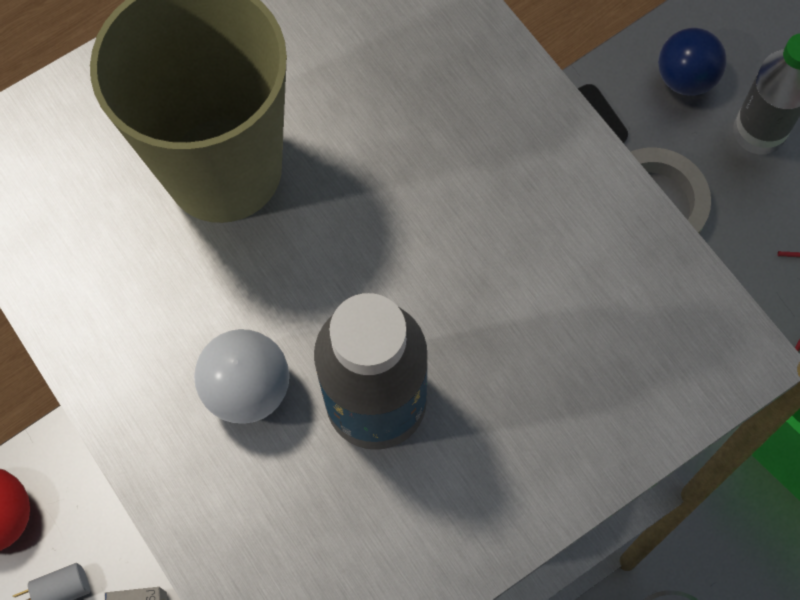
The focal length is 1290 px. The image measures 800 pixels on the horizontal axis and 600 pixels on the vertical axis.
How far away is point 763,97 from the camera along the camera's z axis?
1202 millimetres

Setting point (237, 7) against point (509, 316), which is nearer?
point (237, 7)

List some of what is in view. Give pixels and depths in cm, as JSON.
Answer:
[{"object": "ball", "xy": [692, 61], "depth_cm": 125.5}, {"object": "bottle", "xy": [372, 371], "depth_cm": 50.9}]

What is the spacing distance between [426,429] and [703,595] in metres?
0.632

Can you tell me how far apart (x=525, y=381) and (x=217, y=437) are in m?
0.146

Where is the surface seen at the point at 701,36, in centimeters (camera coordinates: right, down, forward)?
(29.5, -25.7, 126.0)

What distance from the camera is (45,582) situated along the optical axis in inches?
44.06

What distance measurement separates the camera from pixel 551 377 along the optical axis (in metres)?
0.606

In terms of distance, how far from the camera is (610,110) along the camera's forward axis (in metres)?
1.298

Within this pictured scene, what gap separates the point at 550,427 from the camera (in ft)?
1.959

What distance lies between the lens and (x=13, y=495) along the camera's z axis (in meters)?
1.122

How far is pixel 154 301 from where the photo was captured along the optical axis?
622 millimetres

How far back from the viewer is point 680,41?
1263mm

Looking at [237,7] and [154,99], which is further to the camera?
[154,99]

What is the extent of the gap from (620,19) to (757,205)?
3.741 ft

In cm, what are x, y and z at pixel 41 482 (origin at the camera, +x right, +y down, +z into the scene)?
(-32.9, 16.7, 118.3)

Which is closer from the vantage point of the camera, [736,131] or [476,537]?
[476,537]

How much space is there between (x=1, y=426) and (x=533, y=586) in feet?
4.698
